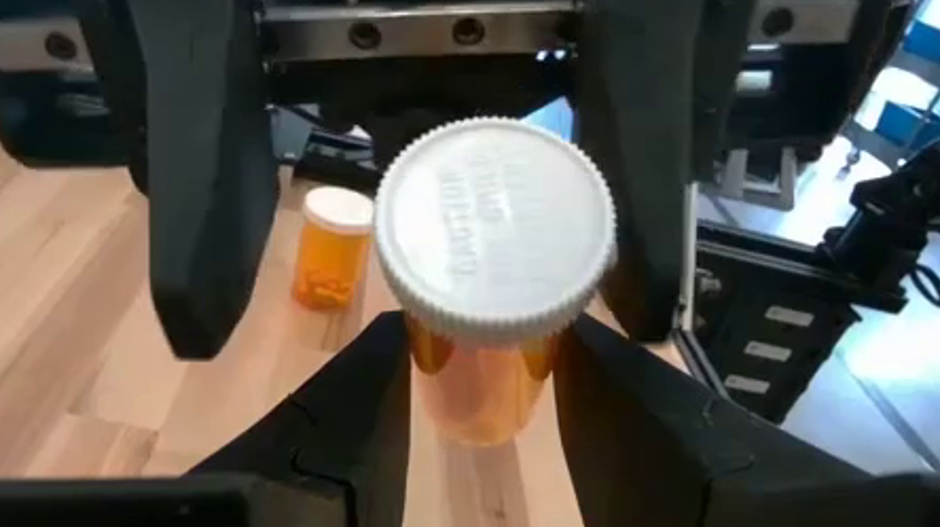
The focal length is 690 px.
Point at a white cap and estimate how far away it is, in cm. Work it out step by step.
Pixel: (496, 208)
Edges: (375, 230), (612, 230)
Span in the image = 612 − 375 = 237 px
Physical span ≈ 2.4 cm
Depth = focal length × physical span ÷ span in the image = 690 × 2.4 ÷ 237 = 7.0 cm
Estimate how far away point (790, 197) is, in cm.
214.0
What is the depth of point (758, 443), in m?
0.064
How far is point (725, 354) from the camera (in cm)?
65.6
